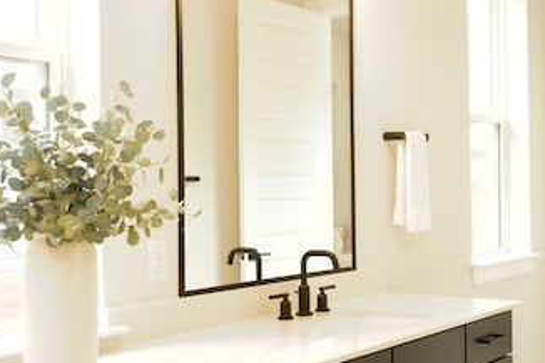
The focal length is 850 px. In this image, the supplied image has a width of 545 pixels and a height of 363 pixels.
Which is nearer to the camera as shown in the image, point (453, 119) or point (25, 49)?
point (25, 49)

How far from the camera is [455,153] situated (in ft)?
11.8

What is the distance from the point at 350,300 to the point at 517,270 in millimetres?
1431

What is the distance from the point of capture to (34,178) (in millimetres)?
1674

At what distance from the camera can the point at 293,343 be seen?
6.97 feet

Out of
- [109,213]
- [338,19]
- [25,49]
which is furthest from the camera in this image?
[338,19]

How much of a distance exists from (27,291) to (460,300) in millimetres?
1610

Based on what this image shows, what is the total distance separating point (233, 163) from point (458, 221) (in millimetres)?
1423

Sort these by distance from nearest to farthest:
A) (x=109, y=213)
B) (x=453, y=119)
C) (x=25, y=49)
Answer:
(x=109, y=213) → (x=25, y=49) → (x=453, y=119)

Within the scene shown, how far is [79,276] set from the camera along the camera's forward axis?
1.74 metres

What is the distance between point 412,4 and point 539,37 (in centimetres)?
132

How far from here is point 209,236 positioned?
2.44 metres

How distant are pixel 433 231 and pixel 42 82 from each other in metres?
1.83

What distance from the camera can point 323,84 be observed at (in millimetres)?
2907

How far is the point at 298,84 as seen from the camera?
9.24 ft

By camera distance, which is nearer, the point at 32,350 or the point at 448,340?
the point at 32,350

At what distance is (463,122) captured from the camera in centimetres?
368

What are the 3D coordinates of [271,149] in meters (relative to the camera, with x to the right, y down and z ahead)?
(0.00, -0.10, 2.70)

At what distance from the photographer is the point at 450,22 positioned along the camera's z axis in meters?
3.60

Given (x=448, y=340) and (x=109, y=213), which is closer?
(x=109, y=213)

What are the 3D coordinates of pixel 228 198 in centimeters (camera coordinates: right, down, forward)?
(-13, 5, 251)

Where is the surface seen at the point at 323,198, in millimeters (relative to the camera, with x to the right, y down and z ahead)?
(174, 57, 2895)

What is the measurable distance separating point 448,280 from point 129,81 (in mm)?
1843
